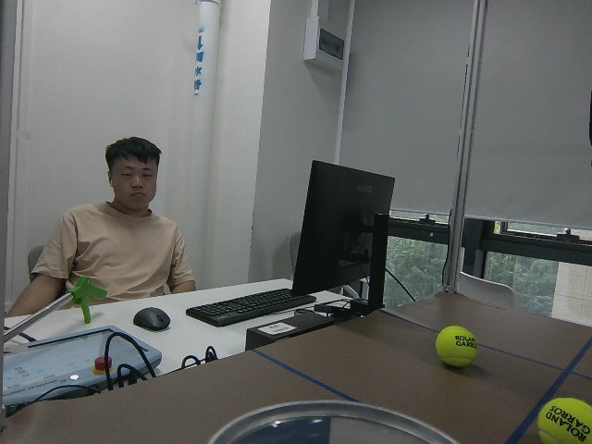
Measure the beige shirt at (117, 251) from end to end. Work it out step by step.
Physical span ~ 54.3 cm
Edge pixels: (54, 229), (193, 278)
Span in pixels = sqrt((193 - 54)**2 + (278 - 229)**2) = 147 px
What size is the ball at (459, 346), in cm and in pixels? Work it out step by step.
Physical span ~ 6.7 cm
Edge pixels: (436, 346), (477, 346)
Span in pixels = 477 - 436 = 41 px
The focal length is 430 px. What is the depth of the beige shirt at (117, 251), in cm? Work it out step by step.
Distance from the camera = focal length * physical span / span in pixels = 430 * 54.3 / 147 = 158.8 cm
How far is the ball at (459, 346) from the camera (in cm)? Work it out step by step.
Distance from the camera = focal length * physical span / span in pixels = 430 * 6.7 / 41 = 70.3 cm
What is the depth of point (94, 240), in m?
1.56
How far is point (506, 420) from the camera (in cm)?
56.7
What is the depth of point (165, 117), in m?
2.60
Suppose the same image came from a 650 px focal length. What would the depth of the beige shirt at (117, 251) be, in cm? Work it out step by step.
Distance from the camera = focal length * physical span / span in pixels = 650 * 54.3 / 147 = 240.1 cm
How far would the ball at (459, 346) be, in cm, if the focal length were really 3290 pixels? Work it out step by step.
Distance from the camera = focal length * physical span / span in pixels = 3290 * 6.7 / 41 = 537.6 cm
